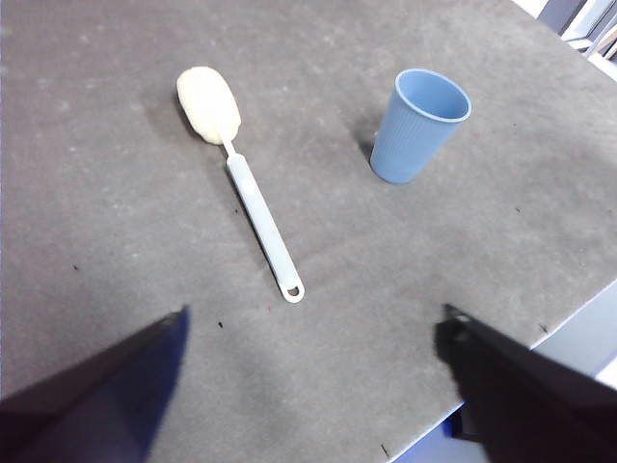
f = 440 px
[INFO] line length the cup brush at (241, 174) to pixel (446, 294): 235 millimeters
[INFO] range to pixel (289, 431): 320 millimeters
[INFO] pixel (304, 307) to pixel (438, 361) straight line: 127 millimeters
[INFO] the cup brush at (241, 174) z-depth: 427 millimeters
[INFO] real distance pixel (349, 288) to pixel (96, 207): 237 millimeters
[INFO] camera-to-pixel (438, 361) distance: 387 millimeters
[INFO] pixel (289, 431) to pixel (280, 353) dist: 58 millimeters
